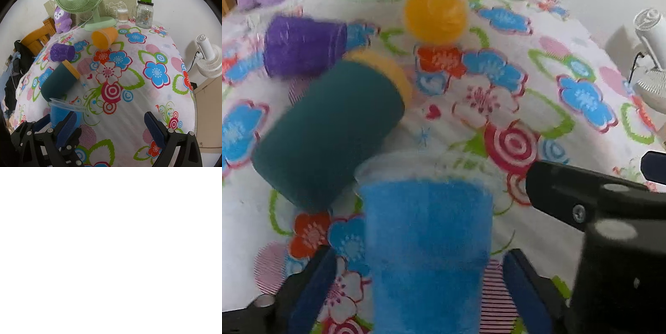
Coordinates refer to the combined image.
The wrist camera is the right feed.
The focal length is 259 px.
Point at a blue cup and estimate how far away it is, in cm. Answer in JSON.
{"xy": [426, 256], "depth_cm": 9.8}
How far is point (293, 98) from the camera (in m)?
0.224
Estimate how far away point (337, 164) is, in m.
0.146
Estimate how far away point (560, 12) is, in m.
0.356
